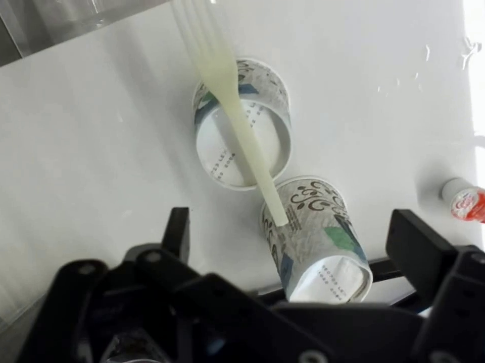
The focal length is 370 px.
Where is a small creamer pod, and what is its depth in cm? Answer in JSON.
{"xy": [468, 198], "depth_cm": 32.9}
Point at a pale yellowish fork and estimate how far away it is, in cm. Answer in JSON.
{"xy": [240, 118], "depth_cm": 22.1}
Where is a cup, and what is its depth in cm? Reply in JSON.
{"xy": [263, 133], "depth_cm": 22.8}
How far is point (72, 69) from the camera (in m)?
0.33
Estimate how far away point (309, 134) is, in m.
0.34
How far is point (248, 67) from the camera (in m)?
0.29
